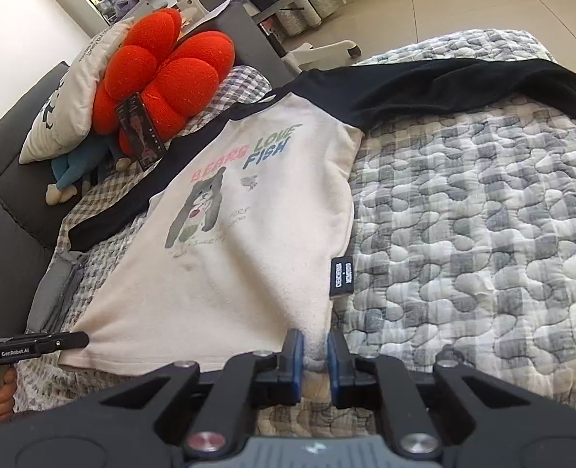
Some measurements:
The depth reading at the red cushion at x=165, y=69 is 71 centimeters.
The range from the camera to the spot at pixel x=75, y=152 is 87 centimeters.
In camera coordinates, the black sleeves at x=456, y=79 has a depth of 32 centimeters.
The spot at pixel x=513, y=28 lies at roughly 99 centimeters from the camera.
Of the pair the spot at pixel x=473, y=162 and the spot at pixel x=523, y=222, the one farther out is the spot at pixel x=473, y=162.
